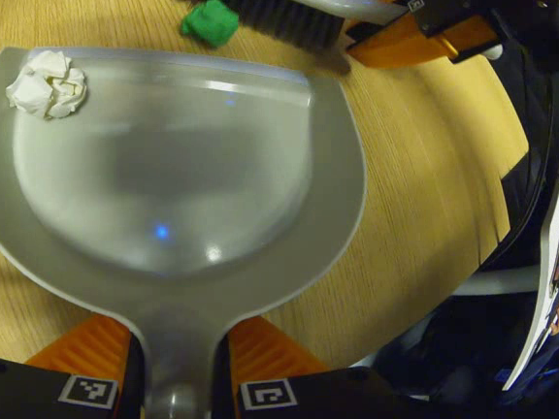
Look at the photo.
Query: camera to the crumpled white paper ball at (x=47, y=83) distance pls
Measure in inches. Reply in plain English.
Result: Somewhere near 4.0 in.
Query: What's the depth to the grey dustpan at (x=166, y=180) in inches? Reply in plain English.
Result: Approximately 5.6 in.
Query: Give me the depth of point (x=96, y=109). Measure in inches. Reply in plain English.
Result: The camera is 5.0 in from point (x=96, y=109).
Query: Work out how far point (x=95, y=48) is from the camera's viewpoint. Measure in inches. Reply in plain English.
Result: 4.7 in, roughly.
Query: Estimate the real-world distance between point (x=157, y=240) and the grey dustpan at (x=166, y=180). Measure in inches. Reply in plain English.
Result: My estimate is 1.3 in.
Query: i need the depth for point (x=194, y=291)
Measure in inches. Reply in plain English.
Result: Close to 4.9 in.
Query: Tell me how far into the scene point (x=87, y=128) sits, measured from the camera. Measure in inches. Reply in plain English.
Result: Maybe 4.9 in.
